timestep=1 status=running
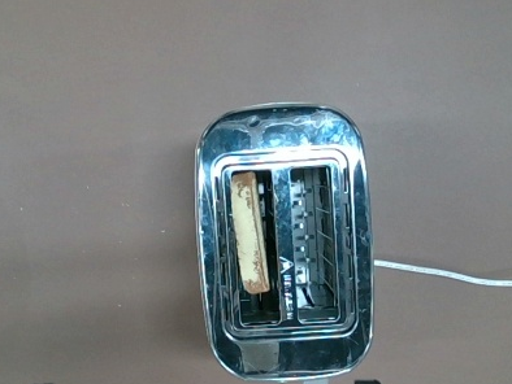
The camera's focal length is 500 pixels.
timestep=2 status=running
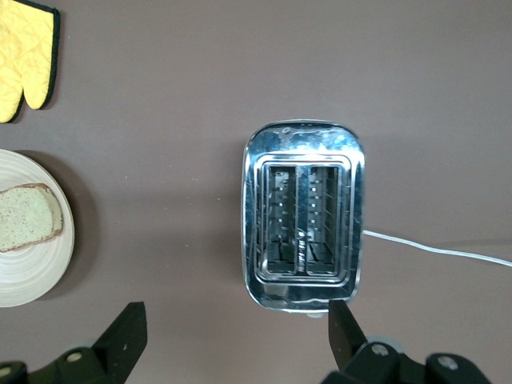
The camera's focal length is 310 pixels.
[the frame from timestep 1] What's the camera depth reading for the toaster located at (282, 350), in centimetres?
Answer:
45.1 cm.
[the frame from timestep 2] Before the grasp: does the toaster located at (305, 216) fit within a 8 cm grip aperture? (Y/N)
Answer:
N.
